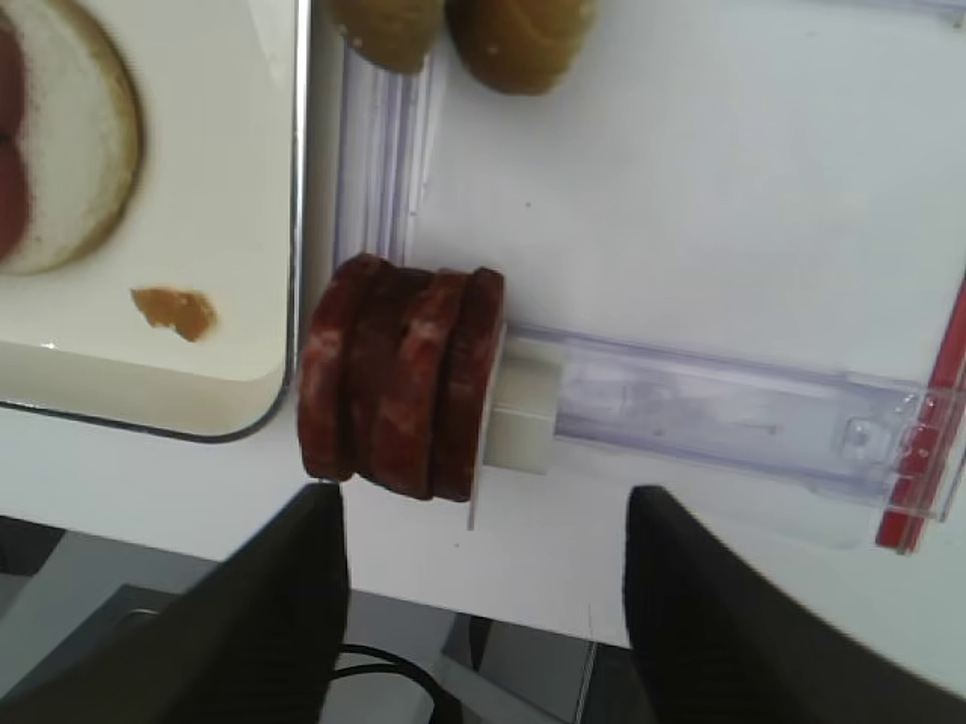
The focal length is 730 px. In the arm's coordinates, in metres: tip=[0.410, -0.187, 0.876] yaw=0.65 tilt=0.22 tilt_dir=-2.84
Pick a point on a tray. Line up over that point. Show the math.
Tray: at (219, 67)
Where the gripper would land: (542, 383)
Gap right in the picture ≈ -0.098 m
Gap up in the picture ≈ 0.077 m
Picture right, in the arm's axes = (cos(yaw), sin(yaw)) = (cos(0.65), sin(0.65)) = (0.796, 0.605)
Picture up, in the arm's axes = (-sin(yaw), cos(yaw)) = (-0.605, 0.796)
Move = gap right * picture right + gap up * picture up = -0.098 * (0.796, 0.605) + 0.077 * (-0.605, 0.796) = (-0.125, 0.002) m
Goal = tip + move = (0.410, -0.187) + (-0.125, 0.002) = (0.285, -0.185) m
Distance to move = sqrt((-0.125)^2 + 0.002^2) = 0.125 m
Already lined up (within 0.02 m)? 0.125 >= 0.02, so no
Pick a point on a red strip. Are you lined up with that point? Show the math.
Red strip: at (900, 531)
Where the gripper would land: (542, 383)
Gap right in the picture ≈ 0.105 m
Gap up in the picture ≈ -0.053 m
Picture right, in the arm's axes = (cos(yaw), sin(yaw)) = (cos(0.65), sin(0.65)) = (0.796, 0.605)
Picture up, in the arm's axes = (-sin(yaw), cos(yaw)) = (-0.605, 0.796)
Move = gap right * picture right + gap up * picture up = 0.105 * (0.796, 0.605) + (-0.053) * (-0.605, 0.796) = (0.116, 0.021) m
Goal = tip + move = (0.410, -0.187) + (0.116, 0.021) = (0.526, -0.166) m
Distance to move = sqrt(0.116^2 + 0.021^2) = 0.118 m
Lined up (within 0.02 m)? 0.118 >= 0.02, so no
